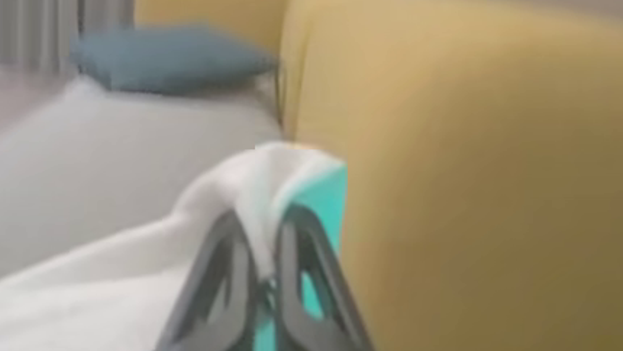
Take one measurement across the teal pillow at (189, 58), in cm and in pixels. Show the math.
Actual size ~ 50.0 cm
Edge pixels: (76, 66), (268, 54)
Size in pixels = sqrt((268 - 76)**2 + (66 - 54)**2) = 192 px
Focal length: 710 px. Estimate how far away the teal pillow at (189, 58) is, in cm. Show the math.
Distance = focal length * actual size / size in pixels = 710 * 50.0 / 192 = 184.9 cm
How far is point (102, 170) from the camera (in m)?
1.103
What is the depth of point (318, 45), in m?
1.377
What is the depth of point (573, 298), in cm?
58.3
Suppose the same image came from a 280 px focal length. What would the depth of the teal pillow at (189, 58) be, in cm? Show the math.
Distance = focal length * actual size / size in pixels = 280 * 50.0 / 192 = 72.9 cm
